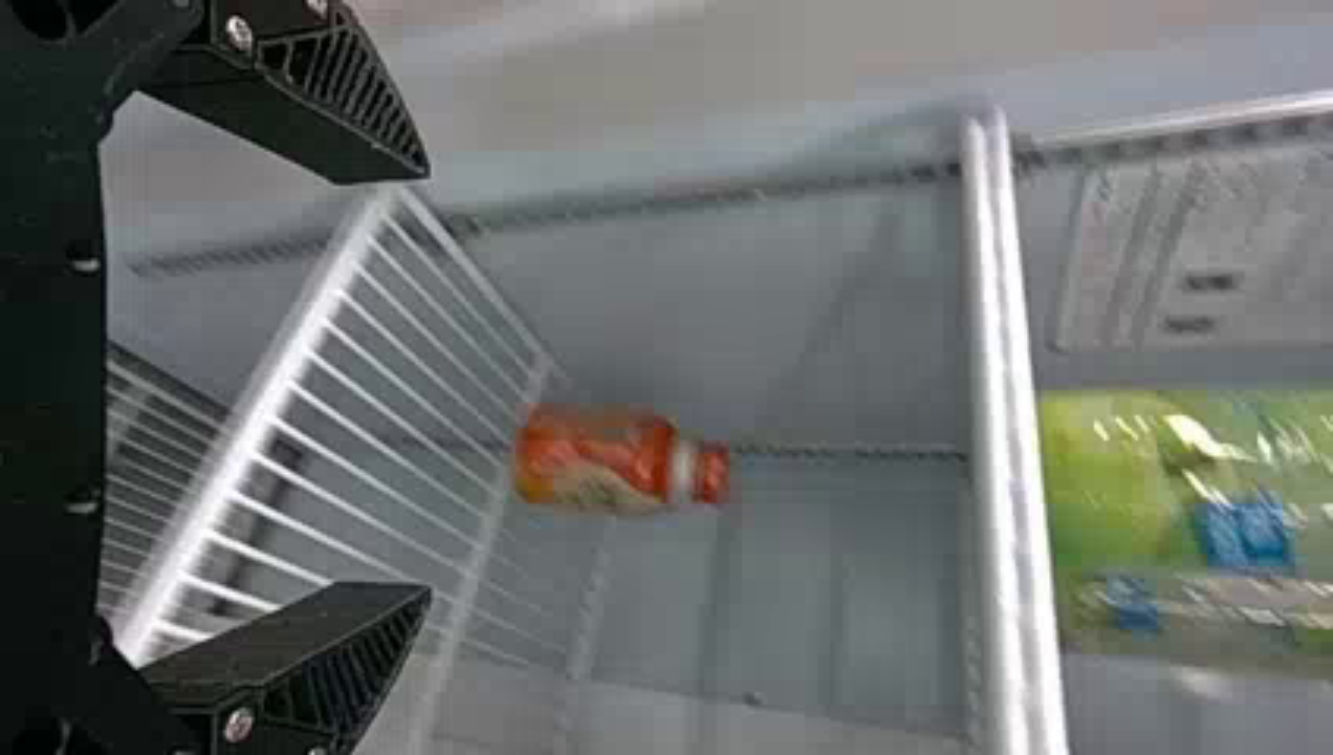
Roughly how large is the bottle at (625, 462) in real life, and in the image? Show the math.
True span ~ 12.8 cm
Edge pixels: (516, 456), (726, 468)
Apparent span = sqrt((726 - 516)**2 + (468 - 456)**2) = 210 px
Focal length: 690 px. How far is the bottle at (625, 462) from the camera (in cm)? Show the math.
Distance = focal length * true span / apparent span = 690 * 12.8 / 210 = 42.1 cm
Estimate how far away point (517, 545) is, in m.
0.572
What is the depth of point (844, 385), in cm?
45.6
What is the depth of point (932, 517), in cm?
52.1
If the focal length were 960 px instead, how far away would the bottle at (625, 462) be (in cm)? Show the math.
Distance = focal length * true span / apparent span = 960 * 12.8 / 210 = 58.5 cm
